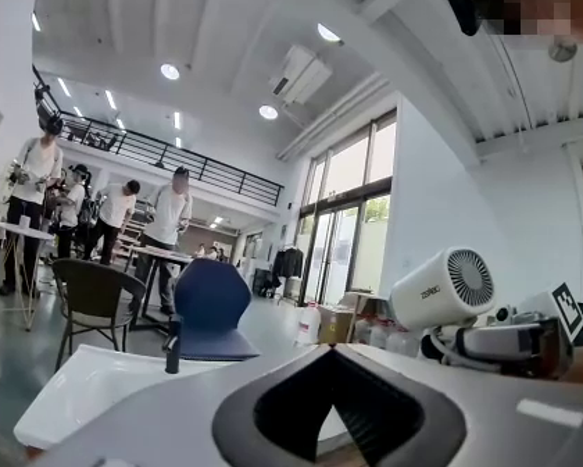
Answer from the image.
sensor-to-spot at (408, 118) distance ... 293 cm
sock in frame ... no
